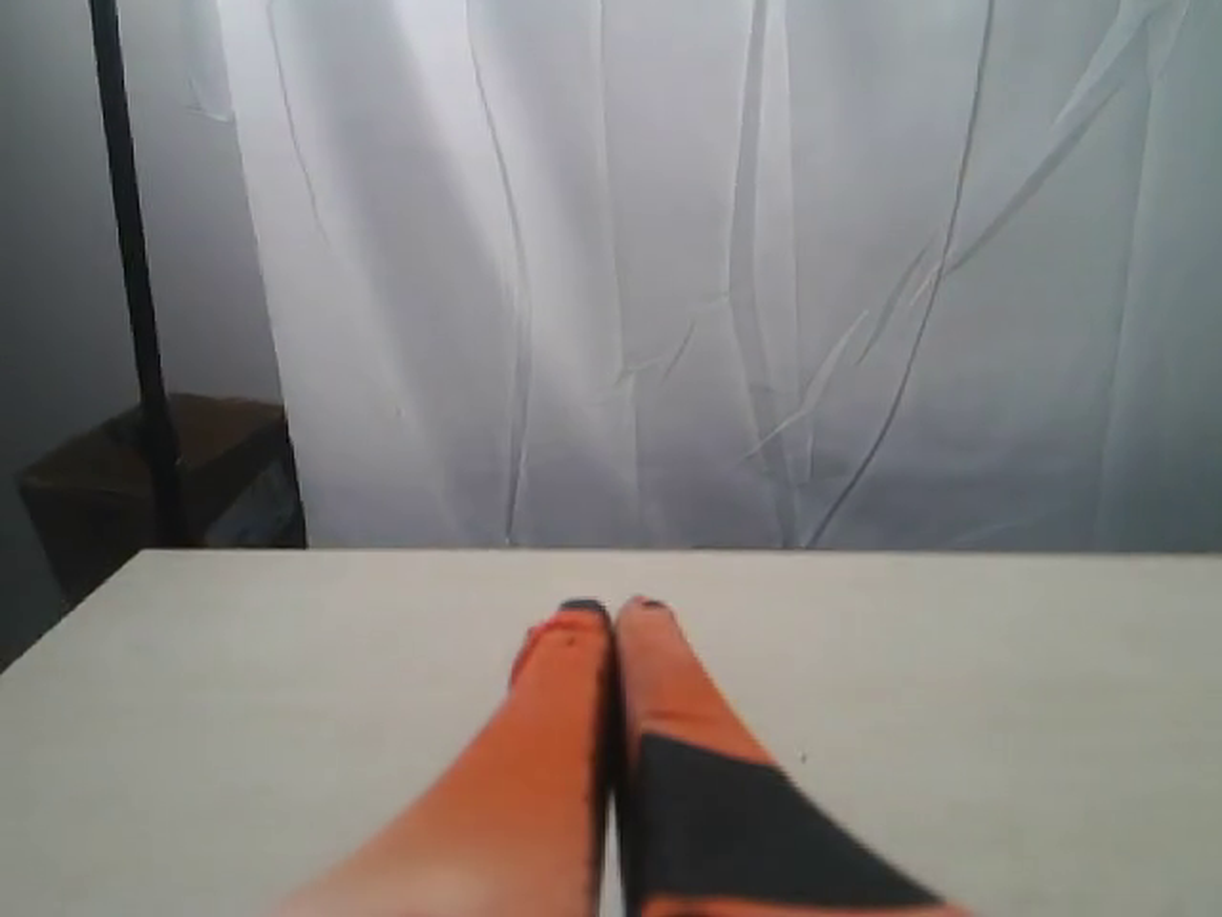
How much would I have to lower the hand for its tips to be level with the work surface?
277 mm.
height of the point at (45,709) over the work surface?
0 mm.
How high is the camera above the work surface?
348 mm.
